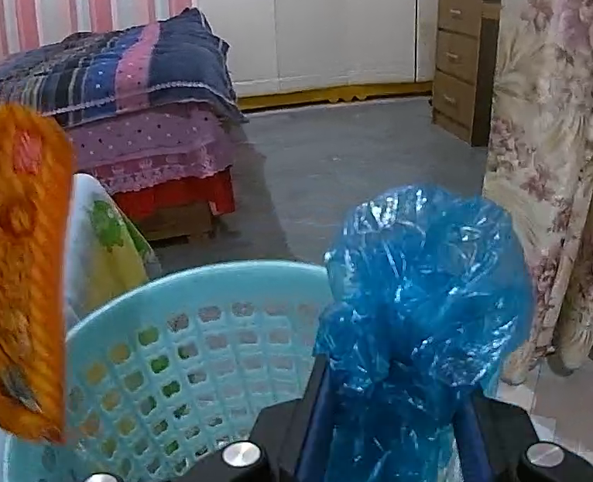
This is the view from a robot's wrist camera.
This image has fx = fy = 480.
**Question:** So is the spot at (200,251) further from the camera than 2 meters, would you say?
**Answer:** No

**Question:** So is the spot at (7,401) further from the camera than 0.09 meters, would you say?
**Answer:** Yes

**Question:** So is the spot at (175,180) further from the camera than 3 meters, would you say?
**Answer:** No

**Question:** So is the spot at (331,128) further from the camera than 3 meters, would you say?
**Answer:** No

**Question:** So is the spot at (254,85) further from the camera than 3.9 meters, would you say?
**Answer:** No

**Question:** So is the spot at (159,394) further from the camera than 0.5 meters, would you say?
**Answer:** No

